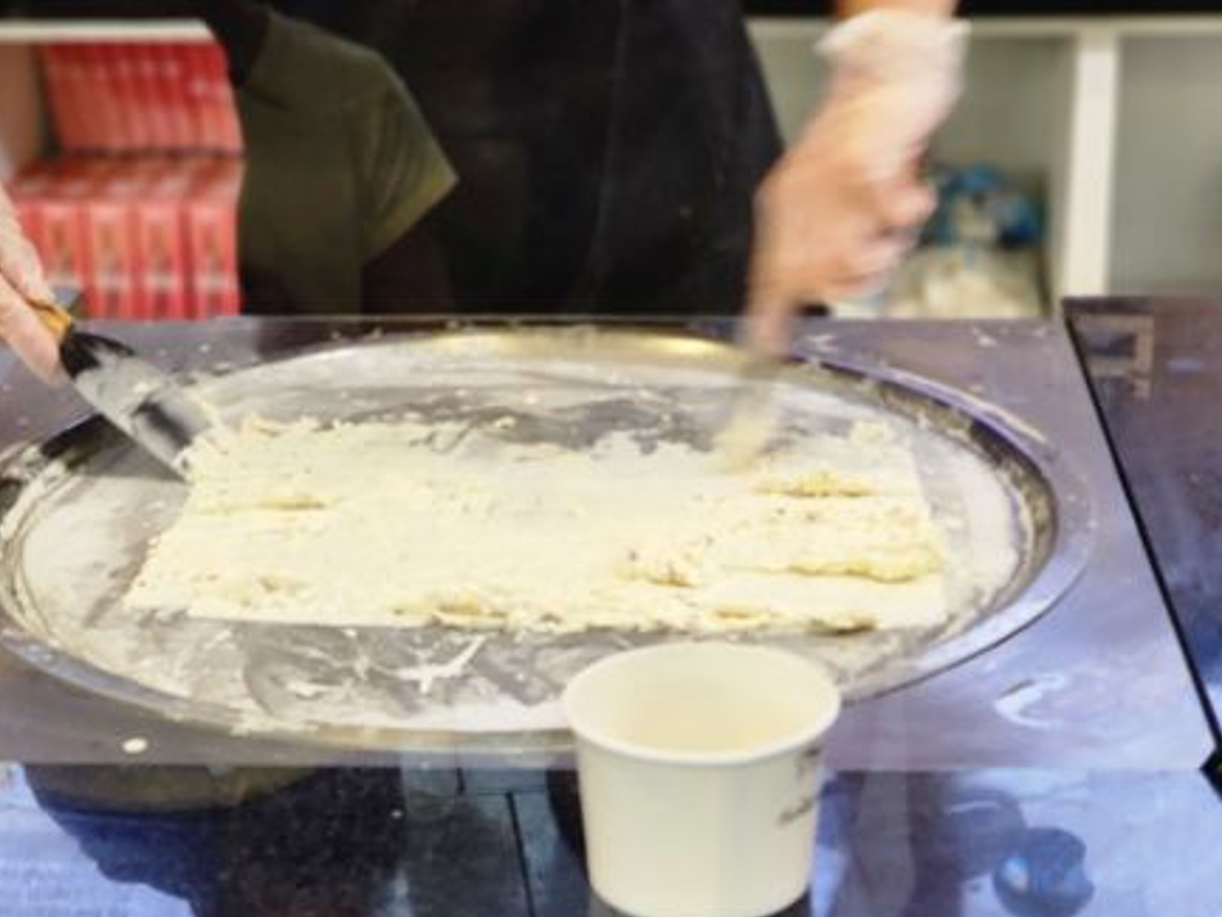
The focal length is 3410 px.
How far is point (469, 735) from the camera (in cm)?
115.9
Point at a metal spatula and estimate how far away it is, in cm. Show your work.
Position in the image: (128, 390)
Edges: (35, 308), (190, 447)
Size in the image = sqrt((190 - 35)**2 + (447 - 308)**2) = 208 px
Actual size ~ 8.6 cm
Depth = focal length * actual size / size in the image = 3410 * 8.6 / 208 = 141.0 cm
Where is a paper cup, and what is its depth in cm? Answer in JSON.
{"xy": [701, 780], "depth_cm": 102.8}
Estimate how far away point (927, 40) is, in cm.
134.8
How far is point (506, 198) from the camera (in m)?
1.771
